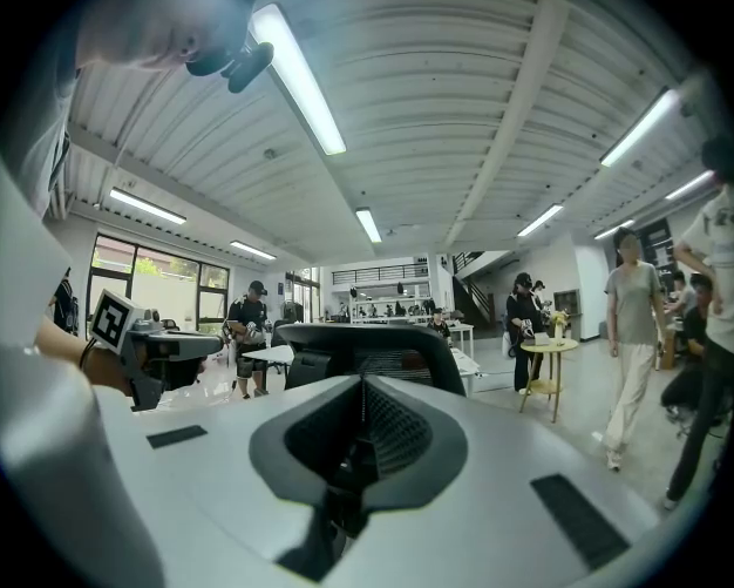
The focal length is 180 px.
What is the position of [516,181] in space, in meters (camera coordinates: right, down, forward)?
(2.161, -1.615, 1.834)

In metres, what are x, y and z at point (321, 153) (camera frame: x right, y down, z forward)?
(-0.434, -1.359, 1.410)

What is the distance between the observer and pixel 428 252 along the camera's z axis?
4321 mm

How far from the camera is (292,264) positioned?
489.4cm

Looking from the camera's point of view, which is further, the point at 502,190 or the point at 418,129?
the point at 502,190

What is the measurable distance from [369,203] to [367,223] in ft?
1.211

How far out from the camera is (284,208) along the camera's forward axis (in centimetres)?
255.3

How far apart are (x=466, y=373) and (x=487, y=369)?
2558 millimetres

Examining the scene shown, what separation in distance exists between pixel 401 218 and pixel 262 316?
285.4 centimetres

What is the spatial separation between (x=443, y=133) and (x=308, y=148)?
133.4 centimetres

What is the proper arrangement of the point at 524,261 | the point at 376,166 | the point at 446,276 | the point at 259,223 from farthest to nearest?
the point at 446,276, the point at 524,261, the point at 259,223, the point at 376,166

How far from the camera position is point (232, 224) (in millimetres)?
2465

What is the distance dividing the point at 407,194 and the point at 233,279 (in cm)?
495.4

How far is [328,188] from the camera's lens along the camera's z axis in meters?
2.209

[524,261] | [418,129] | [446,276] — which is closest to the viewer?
[418,129]

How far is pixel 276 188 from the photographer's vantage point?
2.057 meters

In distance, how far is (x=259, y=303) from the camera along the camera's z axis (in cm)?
220.9

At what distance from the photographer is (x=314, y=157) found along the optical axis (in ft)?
4.642

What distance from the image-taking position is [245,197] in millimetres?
2116

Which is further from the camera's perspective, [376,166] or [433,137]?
[376,166]

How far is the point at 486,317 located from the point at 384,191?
15.791 ft

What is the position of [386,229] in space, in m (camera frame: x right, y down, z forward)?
(0.404, -1.345, 3.547)

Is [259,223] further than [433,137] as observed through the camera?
Yes
